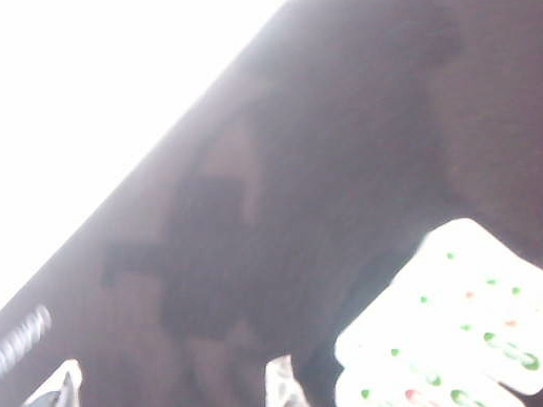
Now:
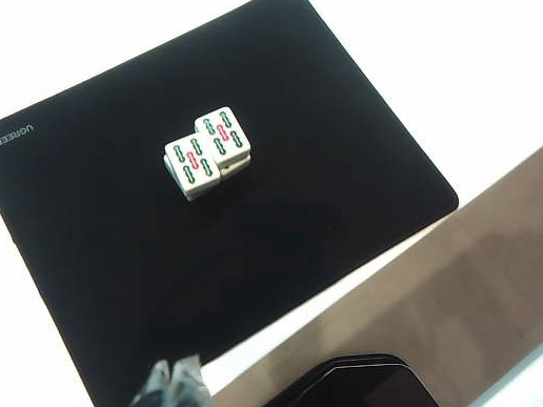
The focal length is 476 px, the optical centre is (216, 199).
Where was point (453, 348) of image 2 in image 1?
out of view
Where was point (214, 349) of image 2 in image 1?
out of view
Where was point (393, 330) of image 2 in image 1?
out of view
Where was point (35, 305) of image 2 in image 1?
out of view
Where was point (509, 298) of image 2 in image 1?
out of view
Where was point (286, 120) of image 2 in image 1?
out of view
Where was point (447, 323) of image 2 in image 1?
out of view
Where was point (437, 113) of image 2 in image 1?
out of view
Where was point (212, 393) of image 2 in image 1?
out of view
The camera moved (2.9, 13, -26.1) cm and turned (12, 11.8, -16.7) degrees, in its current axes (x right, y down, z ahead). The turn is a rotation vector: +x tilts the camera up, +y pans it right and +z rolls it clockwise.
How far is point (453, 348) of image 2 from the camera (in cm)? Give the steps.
Same point in image 1: out of view, so can't triangulate
Depth ≈ 118.5 cm
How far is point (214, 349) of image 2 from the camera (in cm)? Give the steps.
Same point in image 1: out of view, so can't triangulate
Depth ≈ 39.2 cm
